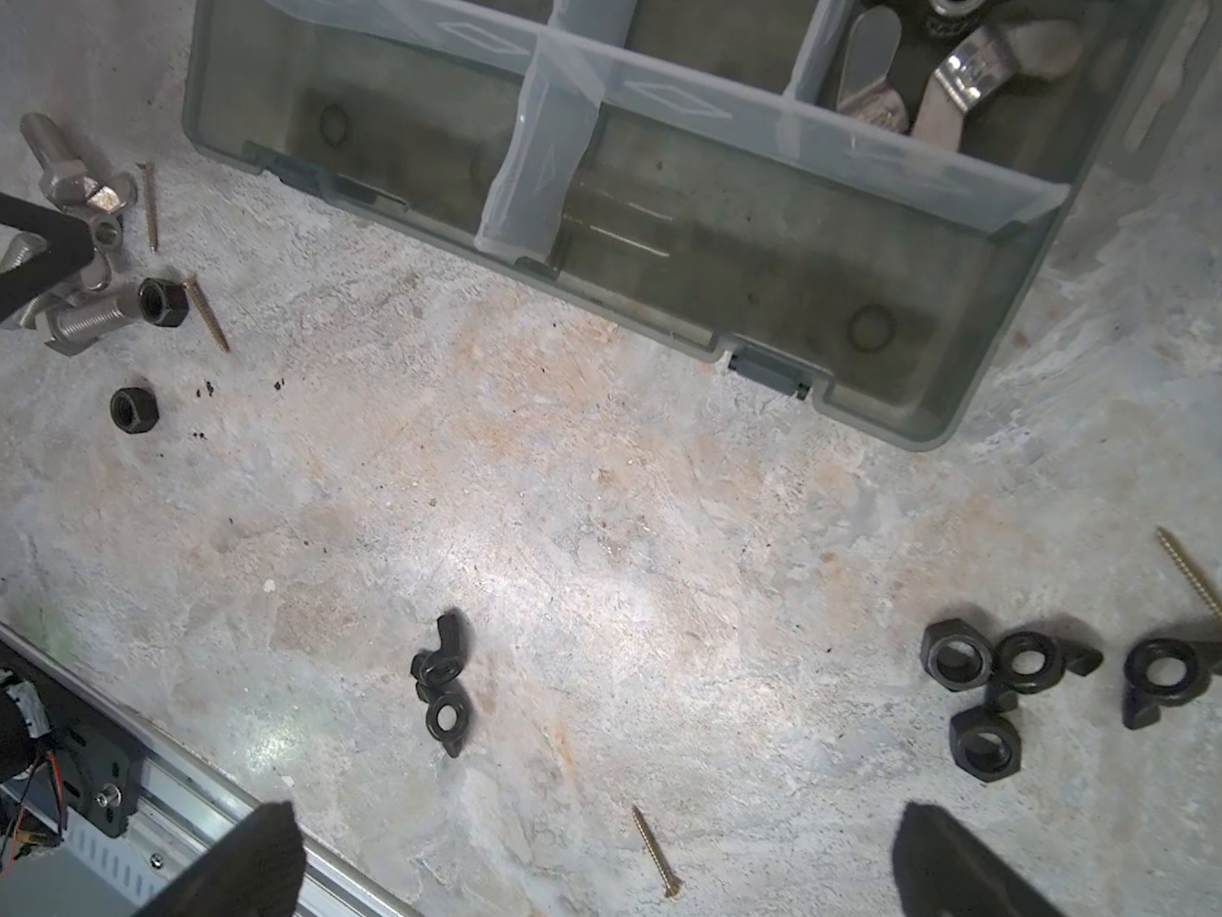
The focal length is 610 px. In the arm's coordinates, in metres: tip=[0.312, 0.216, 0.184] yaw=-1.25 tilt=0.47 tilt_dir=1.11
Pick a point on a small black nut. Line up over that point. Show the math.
Small black nut: at (133, 403)
Where the gripper would land: (726, 562)
Offset right in the picture ~ -0.311 m
Offset up in the picture ~ 0.062 m
Picture right, in the arm's axes = (cos(yaw), sin(yaw)) = (cos(-1.25), sin(-1.25)) = (0.315, -0.949)
Picture up, in the arm's axes = (-sin(yaw), cos(yaw)) = (0.949, 0.315)
Move = offset right * picture right + offset up * picture up = -0.311 * (0.315, -0.949) + 0.062 * (0.949, 0.315) = (-0.039, 0.315) m
Goal = tip + move = (0.312, 0.216) + (-0.039, 0.315) = (0.273, 0.531) m
Length of the move = sqrt((-0.039)**2 + 0.315**2) = 0.317 m
Lined up before the move (within 0.02 m)? 0.317 >= 0.02, so no
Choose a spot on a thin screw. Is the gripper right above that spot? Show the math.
Thin screw: at (1163, 535)
Where the gripper would land: (726, 562)
Offset right in the picture ~ 0.142 m
Offset up in the picture ~ 0.020 m
Picture right, in the arm's axes = (cos(yaw), sin(yaw)) = (cos(-1.25), sin(-1.25)) = (0.315, -0.949)
Picture up, in the arm's axes = (-sin(yaw), cos(yaw)) = (0.949, 0.315)
Move = offset right * picture right + offset up * picture up = 0.142 * (0.315, -0.949) + 0.020 * (0.949, 0.315) = (0.064, -0.128) m
Goal = tip + move = (0.312, 0.216) + (0.064, -0.128) = (0.376, 0.088) m
Length of the move = sqrt(0.064**2 + (-0.128)**2) = 0.143 m
Lined up (within 0.02 m)? 0.143 >= 0.02, so no
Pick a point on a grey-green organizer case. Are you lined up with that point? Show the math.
Grey-green organizer case: at (693, 250)
Where the gripper would land: (726, 562)
Offset right in the picture ~ -0.014 m
Offset up in the picture ~ 0.114 m
Picture right, in the arm's axes = (cos(yaw), sin(yaw)) = (cos(-1.25), sin(-1.25)) = (0.315, -0.949)
Picture up, in the arm's axes = (-sin(yaw), cos(yaw)) = (0.949, 0.315)
Move = offset right * picture right + offset up * picture up = -0.014 * (0.315, -0.949) + 0.114 * (0.949, 0.315) = (0.104, 0.049) m
Goal = tip + move = (0.312, 0.216) + (0.104, 0.049) = (0.416, 0.265) m
Length of the move = sqrt(0.104**2 + 0.049**2) = 0.115 m
Lined up (within 0.02 m)? 0.115 >= 0.02, so no
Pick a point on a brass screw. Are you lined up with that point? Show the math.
Brass screw: at (193, 292)
Where the gripper would land: (726, 562)
Offset right in the picture ~ -0.271 m
Offset up in the picture ~ 0.114 m
Picture right, in the arm's axes = (cos(yaw), sin(yaw)) = (cos(-1.25), sin(-1.25)) = (0.315, -0.949)
Picture up, in the arm's axes = (-sin(yaw), cos(yaw)) = (0.949, 0.315)
Move = offset right * picture right + offset up * picture up = -0.271 * (0.315, -0.949) + 0.114 * (0.949, 0.315) = (0.023, 0.293) m
Goal = tip + move = (0.312, 0.216) + (0.023, 0.293) = (0.335, 0.509) m
Length of the move = sqrt(0.023**2 + 0.293**2) = 0.294 m
Lined up (within 0.02 m)? 0.294 >= 0.02, so no
